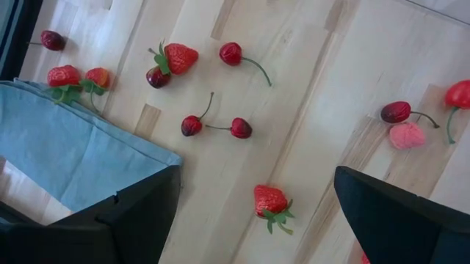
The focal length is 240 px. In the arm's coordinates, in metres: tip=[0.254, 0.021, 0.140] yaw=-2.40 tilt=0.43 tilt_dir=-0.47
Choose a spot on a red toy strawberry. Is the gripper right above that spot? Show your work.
Red toy strawberry: at (272, 205)
Spot straight below the gripper: (269, 159)
Offset right in the picture ≈ 0.003 m
Offset up in the picture ≈ -0.042 m
Picture right, in the arm's axes = (cos(yaw), sin(yaw)) = (cos(-2.40), sin(-2.40)) = (-0.737, -0.675)
Picture up, in the arm's axes = (-sin(yaw), cos(yaw)) = (0.675, -0.737)
Move = offset right × picture right + offset up × picture up = 0.003 × (-0.737, -0.675) + (-0.042) × (0.675, -0.737) = (-0.031, 0.029) m
Target = tip + move = (0.254, 0.021) + (-0.031, 0.029) = (0.223, 0.050) m
Distance to move = √((-0.031)² + 0.029²) = 0.042 m
Lined up (within 0.02 m)? 0.042 ≥ 0.02, so no
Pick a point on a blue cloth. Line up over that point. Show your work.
Blue cloth: at (84, 158)
Spot straight below the gripper: (269, 159)
Offset right in the picture ≈ -0.220 m
Offset up in the picture ≈ 0.000 m
Picture right, in the arm's axes = (cos(yaw), sin(yaw)) = (cos(-2.40), sin(-2.40)) = (-0.737, -0.675)
Picture up, in the arm's axes = (-sin(yaw), cos(yaw)) = (0.675, -0.737)
Move = offset right × picture right + offset up × picture up = -0.220 × (-0.737, -0.675) + 0.000 × (0.675, -0.737) = (0.162, 0.149) m
Target = tip + move = (0.254, 0.021) + (0.162, 0.149) = (0.416, 0.170) m
Distance to move = √(0.162² + 0.149²) = 0.220 m
Already lined up (within 0.02 m)? 0.220 ≥ 0.02, so no
